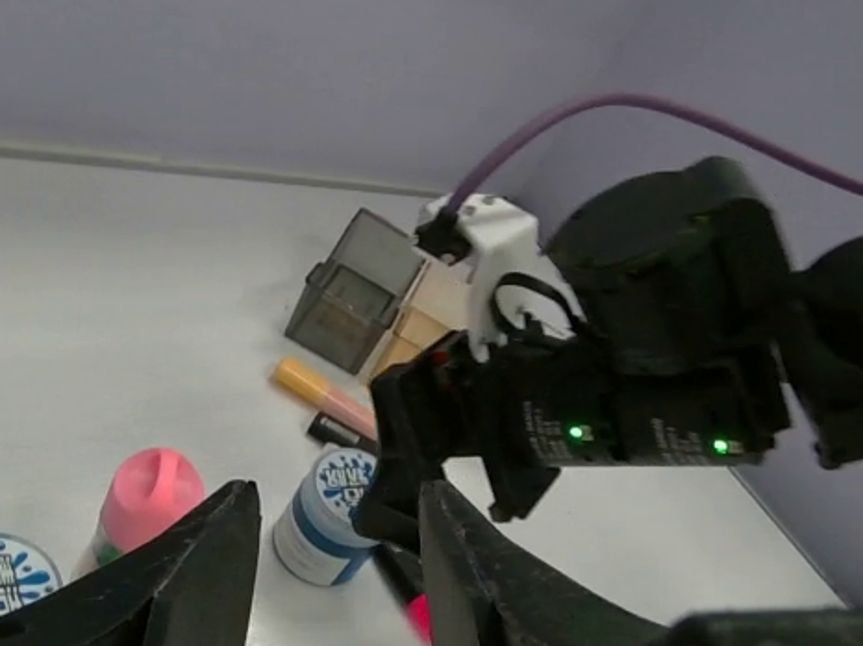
### How far are the tips of the gripper jaws from the orange marker? Answer in metres.
0.427

### how far do I still have to push forward to be even with the pink cap at (156, 487)
Answer in metres.
0.091

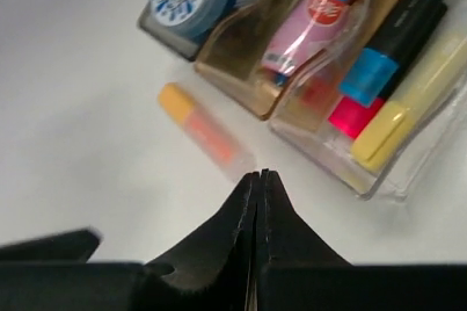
### How far are the tips of the gripper jaws from the yellow marker at (439, 67)? Answer in metres.
0.172

